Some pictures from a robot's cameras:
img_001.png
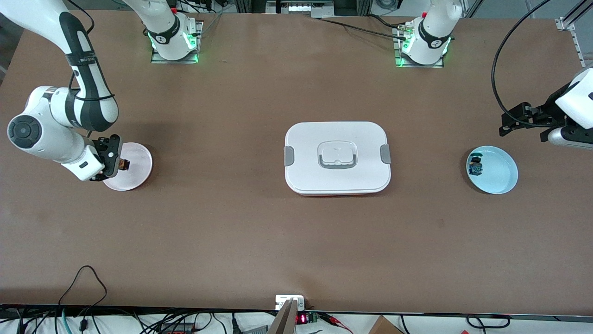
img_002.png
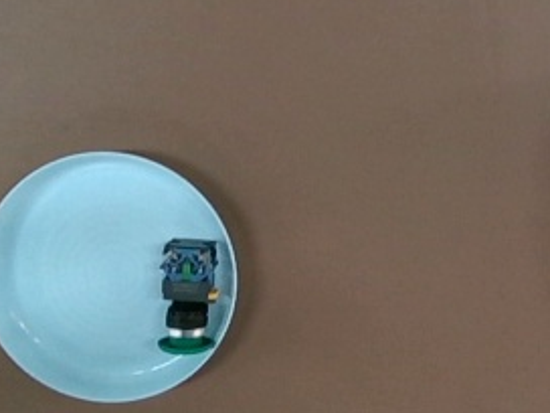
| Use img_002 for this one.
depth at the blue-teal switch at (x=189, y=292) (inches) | 22.5 |
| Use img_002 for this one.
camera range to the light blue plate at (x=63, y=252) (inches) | 23.9 |
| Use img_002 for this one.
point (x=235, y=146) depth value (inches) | 22.8 |
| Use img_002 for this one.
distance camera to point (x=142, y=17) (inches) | 22.4 |
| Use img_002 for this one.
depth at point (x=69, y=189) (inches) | 23.5 |
